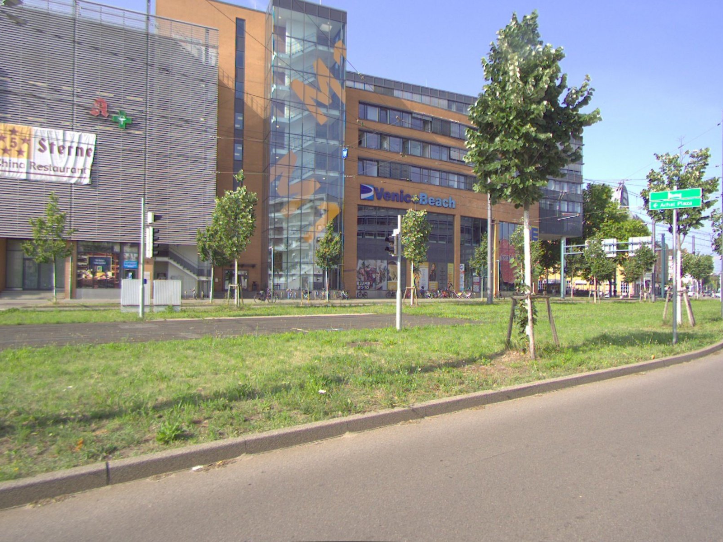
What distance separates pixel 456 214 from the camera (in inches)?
2309

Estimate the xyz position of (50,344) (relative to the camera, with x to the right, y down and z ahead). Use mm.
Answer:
(-7016, 1594, 9816)

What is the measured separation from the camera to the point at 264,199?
47206mm

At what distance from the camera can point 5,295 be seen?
33894mm

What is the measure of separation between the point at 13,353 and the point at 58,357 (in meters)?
0.91

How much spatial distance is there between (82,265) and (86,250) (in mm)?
1194

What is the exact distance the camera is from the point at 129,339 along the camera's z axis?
10.8m

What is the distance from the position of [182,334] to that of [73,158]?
31226 millimetres

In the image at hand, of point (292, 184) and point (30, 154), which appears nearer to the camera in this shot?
point (30, 154)

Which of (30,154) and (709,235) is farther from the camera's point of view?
(30,154)

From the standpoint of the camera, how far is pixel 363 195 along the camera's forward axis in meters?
51.8

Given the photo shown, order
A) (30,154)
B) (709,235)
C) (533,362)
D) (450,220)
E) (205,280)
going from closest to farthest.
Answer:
(533,362), (709,235), (30,154), (205,280), (450,220)

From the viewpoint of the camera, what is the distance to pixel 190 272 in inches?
1556

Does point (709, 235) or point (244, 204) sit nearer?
point (244, 204)

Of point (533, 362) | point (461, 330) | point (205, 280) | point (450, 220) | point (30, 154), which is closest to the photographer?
point (533, 362)

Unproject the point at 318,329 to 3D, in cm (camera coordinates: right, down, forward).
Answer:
(-121, 158, 1253)

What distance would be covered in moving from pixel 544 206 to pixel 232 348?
74056mm

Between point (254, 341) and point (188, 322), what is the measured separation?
6.06 meters

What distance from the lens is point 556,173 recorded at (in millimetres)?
8631

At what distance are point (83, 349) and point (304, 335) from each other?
4846 mm

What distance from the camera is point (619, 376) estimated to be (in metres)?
7.09

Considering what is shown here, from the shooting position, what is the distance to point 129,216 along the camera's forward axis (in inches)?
1449

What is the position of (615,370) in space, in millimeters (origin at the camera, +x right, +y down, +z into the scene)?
(4105, 1548, 7316)
